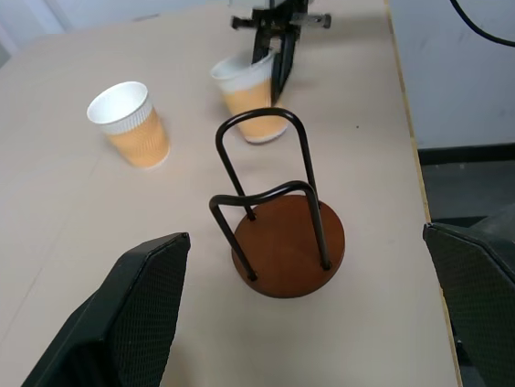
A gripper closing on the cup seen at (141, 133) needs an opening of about 2.3 in.
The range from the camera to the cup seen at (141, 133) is 15.3 in.
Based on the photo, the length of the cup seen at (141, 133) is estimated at 3.9 in.
